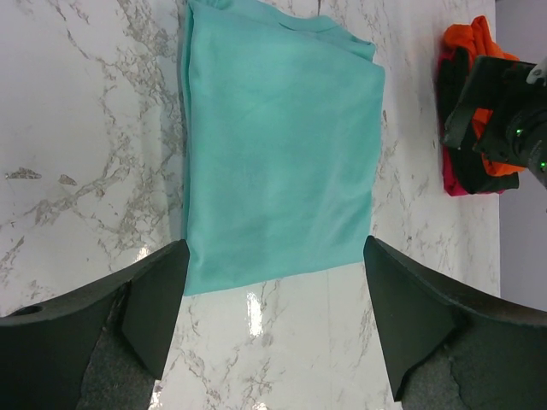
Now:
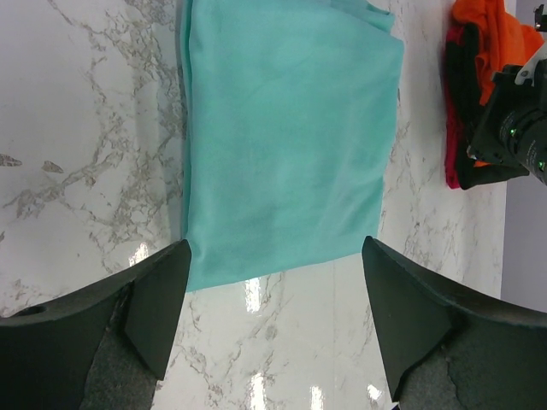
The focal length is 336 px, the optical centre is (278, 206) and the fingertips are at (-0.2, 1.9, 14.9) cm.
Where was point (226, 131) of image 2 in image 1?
[221, 148]
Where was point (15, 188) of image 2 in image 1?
[35, 198]
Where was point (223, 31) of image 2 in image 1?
[219, 61]
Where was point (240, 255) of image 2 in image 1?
[236, 263]
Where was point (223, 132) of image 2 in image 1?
[219, 149]
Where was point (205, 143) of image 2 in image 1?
[203, 158]
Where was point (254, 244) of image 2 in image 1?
[249, 252]
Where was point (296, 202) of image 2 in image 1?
[287, 214]
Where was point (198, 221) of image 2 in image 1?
[196, 229]
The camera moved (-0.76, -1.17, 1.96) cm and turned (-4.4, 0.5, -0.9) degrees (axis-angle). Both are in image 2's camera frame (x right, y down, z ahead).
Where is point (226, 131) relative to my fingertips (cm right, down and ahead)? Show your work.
In image 1: (221, 148)
Lens distortion: small
With the camera's turn undone = (221, 148) rotated by (4.4, -0.5, 0.9) degrees = (218, 120)
Shift in y = 120 - 131 = -11 px
Pixels from centre = 120 - 206 = -86 px
Depth = (focal length * move down - pixels from centre * move ahead) / shift = (336 * (-1.17) - (-86) * 1.96) / (-11) = (-393.12 - (-168.56)) / (-11) = -224.56 / (-11) = 20.4 cm
Right of the camera = (x - centre x) * depth / focal length = (226 - 278) * 20.4 / 336 = -3.2 cm
Down from the camera = (y - centre y) * depth / focal length = (131 - 206) * 20.4 / 336 = -4.6 cm
Offset = (right, down, depth) - fingertips = (-3.2, -4.6, 20.4) - (-0.2, 1.9, 14.9) = (-3.0, -6.5, 5.5) cm
Is that point where the fingertips would close? no
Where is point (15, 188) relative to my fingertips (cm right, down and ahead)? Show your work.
In image 1: (35, 198)
Lens distortion: small
With the camera's turn undone = (35, 198) rotated by (4.4, -0.5, 0.9) degrees = (30, 168)
Shift in y = 168 - 188 = -20 px
Pixels from centre = 168 - 206 = -38 px
Depth = (focal length * move down - pixels from centre * move ahead) / shift = (336 * (-1.17) - (-38) * 1.96) / (-20) = (-393.12 - (-74.48)) / (-20) = -318.64 / (-20) = 15.9 cm
Right of the camera ≈ -12.6 cm
Down from the camera ≈ -0.9 cm
Offset = (right, down, depth) - fingertips = (-12.6, -0.9, 15.9) - (-0.2, 1.9, 14.9) = (-12.4, -2.8, 1.0) cm
Is that point where the fingertips would close? no
